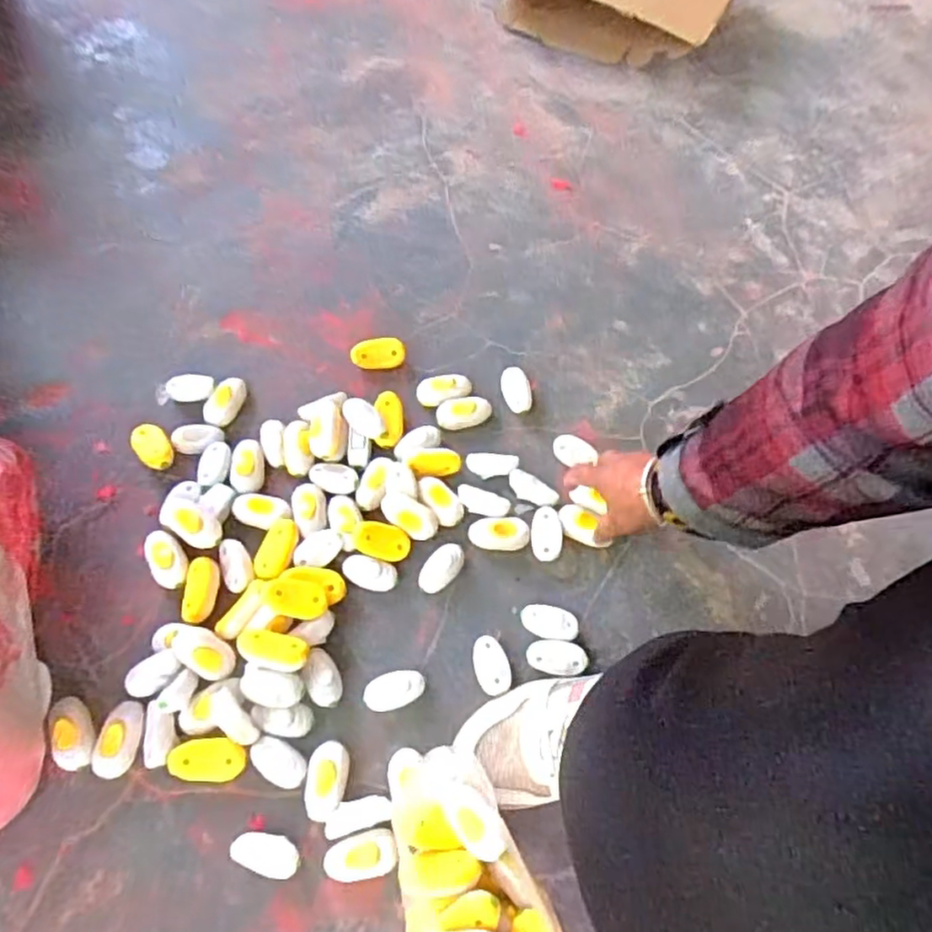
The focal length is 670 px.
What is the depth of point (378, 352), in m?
0.750
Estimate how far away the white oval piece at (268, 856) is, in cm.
54.1
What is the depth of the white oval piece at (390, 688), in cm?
60.4
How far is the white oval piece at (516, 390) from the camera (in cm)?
74.6
